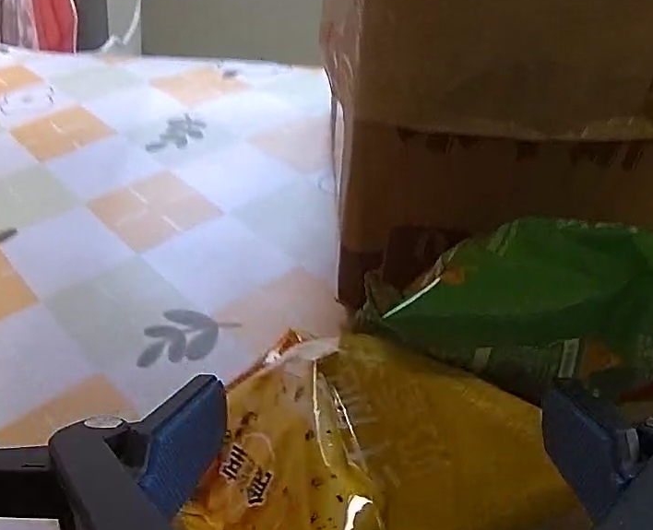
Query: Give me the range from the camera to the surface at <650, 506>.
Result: Close to 7.4 centimetres.
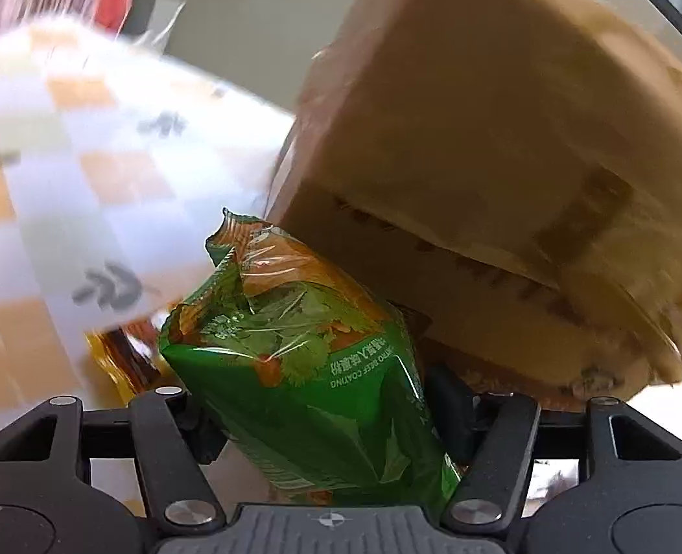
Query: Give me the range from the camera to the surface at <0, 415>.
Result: Close to 16.3 centimetres.
